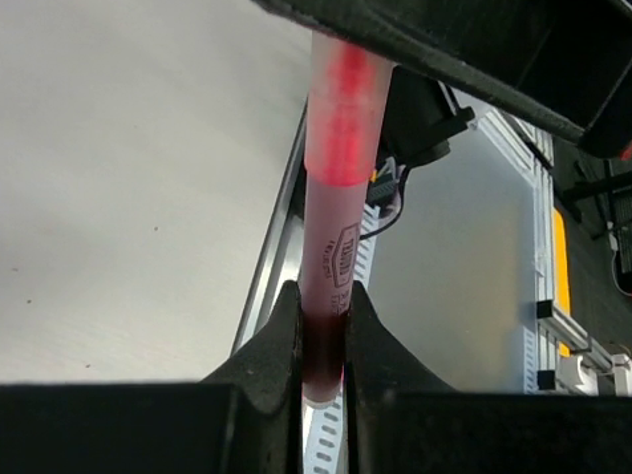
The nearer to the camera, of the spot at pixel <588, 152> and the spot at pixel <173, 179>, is the spot at pixel <588, 152>.
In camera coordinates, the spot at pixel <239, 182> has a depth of 18 inches.
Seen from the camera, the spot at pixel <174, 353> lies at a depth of 15 inches.
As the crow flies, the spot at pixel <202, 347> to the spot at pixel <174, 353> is 1 inch.
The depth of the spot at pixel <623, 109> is 4 inches.
